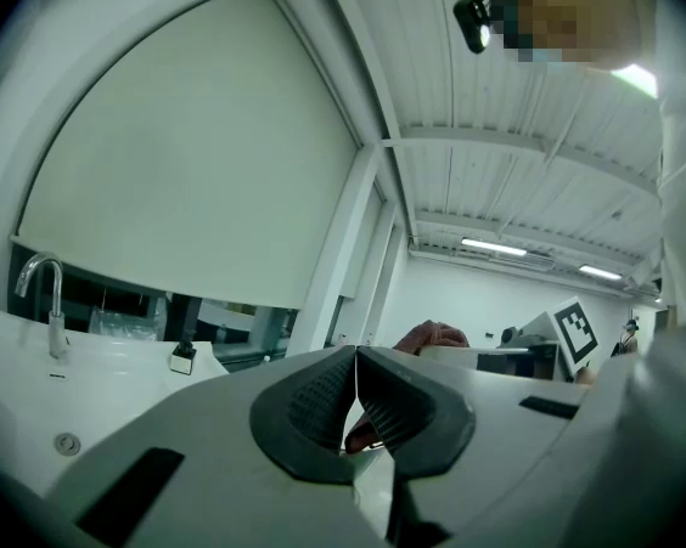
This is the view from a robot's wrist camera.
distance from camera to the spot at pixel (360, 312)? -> 2280 millimetres.
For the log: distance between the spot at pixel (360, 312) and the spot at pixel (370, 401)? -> 2233 millimetres.
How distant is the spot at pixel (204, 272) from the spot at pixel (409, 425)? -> 900 millimetres.
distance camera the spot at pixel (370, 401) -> 96 millimetres.
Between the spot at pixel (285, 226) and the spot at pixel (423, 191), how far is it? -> 2224 millimetres.
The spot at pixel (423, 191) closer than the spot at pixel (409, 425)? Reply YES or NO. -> NO.
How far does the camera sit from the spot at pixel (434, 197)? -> 2435 millimetres.
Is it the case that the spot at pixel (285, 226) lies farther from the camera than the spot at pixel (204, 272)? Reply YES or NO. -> YES.
